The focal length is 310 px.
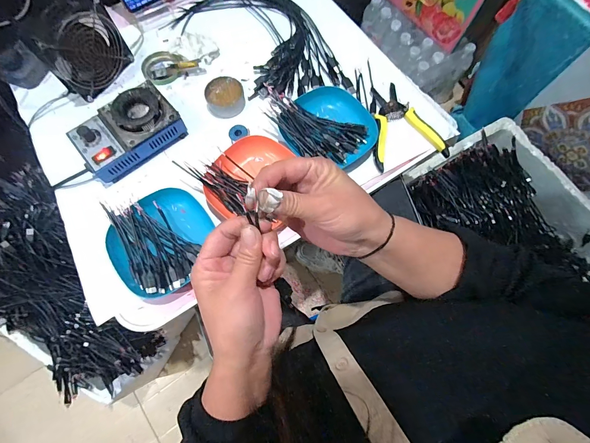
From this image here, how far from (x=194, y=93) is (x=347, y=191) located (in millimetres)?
398

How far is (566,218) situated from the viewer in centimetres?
74.0

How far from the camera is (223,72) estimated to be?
54.2cm

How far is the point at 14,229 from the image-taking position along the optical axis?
0.650m

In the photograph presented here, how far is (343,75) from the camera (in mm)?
537

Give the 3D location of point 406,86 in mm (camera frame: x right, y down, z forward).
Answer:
(194, -234, 530)

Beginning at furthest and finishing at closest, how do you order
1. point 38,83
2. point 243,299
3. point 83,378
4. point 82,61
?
point 83,378 → point 38,83 → point 82,61 → point 243,299

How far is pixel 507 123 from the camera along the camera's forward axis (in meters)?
0.768

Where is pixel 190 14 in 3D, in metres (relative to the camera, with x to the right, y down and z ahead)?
(-0.196, -0.390, 0.575)

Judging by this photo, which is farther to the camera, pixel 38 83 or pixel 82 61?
pixel 38 83

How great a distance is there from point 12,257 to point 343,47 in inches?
31.20

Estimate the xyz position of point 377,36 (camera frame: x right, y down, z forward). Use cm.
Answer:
(27.0, -60.7, 100.1)

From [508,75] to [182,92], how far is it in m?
0.744

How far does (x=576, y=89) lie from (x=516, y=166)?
7.23 inches

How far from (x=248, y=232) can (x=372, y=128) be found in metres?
0.330

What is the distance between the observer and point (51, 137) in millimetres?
498

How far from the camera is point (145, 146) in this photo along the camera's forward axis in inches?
18.19

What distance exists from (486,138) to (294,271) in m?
0.626

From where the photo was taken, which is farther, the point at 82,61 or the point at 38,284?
the point at 38,284

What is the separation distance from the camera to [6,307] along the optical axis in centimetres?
66.1

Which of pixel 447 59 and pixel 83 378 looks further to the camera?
pixel 447 59

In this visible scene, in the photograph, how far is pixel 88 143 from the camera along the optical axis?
0.453m

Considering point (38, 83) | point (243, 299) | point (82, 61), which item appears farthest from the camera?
point (38, 83)
